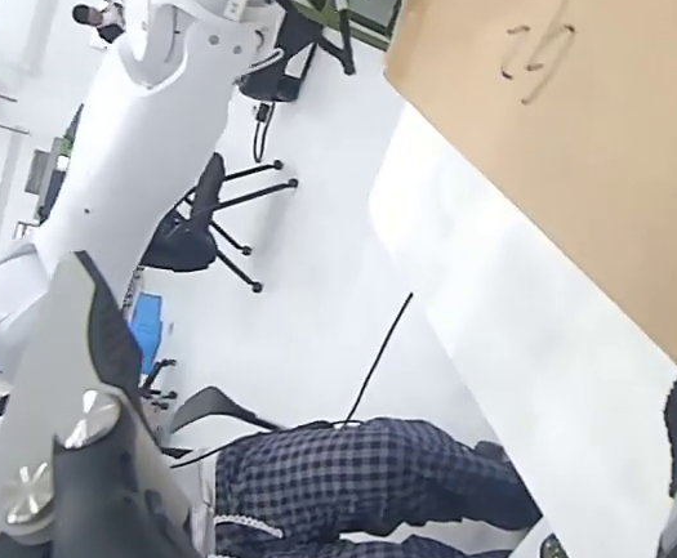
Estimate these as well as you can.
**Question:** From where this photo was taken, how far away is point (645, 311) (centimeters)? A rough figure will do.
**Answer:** 15 centimeters

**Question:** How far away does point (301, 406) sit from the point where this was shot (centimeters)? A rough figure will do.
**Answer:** 237 centimeters

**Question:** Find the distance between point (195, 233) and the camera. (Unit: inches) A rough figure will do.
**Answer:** 117 inches

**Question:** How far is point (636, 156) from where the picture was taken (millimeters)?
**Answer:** 170 millimeters

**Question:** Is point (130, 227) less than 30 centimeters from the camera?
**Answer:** no

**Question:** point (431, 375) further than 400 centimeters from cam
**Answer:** no

